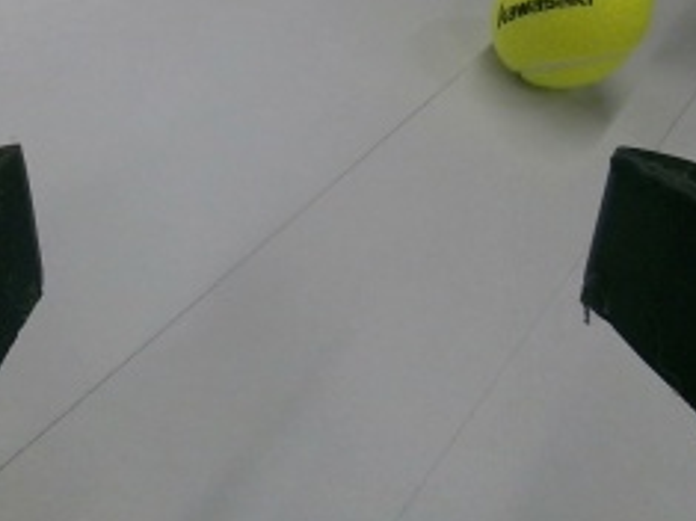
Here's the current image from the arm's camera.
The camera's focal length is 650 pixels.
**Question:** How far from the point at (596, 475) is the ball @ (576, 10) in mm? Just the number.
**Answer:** 183

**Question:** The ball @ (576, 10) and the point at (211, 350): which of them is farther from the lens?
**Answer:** ball @ (576, 10)

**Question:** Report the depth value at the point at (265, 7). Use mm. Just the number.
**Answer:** 313

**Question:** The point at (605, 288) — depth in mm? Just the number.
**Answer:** 97

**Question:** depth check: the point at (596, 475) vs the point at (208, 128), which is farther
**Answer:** point at (208, 128)

